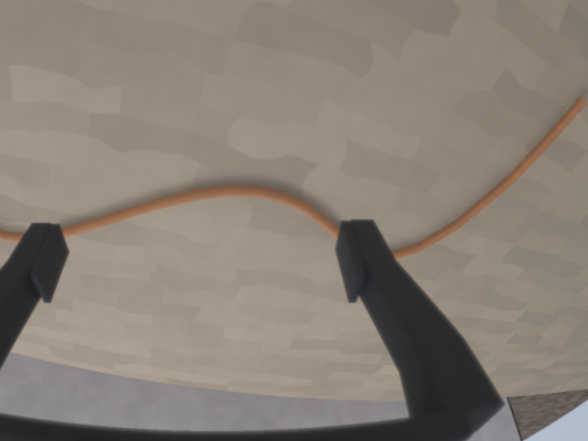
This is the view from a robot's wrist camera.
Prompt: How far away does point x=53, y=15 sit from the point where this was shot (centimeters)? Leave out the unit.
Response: 13.1

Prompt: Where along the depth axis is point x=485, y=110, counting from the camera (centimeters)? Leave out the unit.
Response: 18.6

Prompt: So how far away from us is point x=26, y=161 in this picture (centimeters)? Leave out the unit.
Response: 17.3

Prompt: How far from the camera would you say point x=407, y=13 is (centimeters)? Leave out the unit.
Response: 15.1

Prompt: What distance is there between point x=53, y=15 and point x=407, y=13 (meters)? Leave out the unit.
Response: 0.142

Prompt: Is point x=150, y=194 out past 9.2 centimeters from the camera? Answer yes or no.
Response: yes

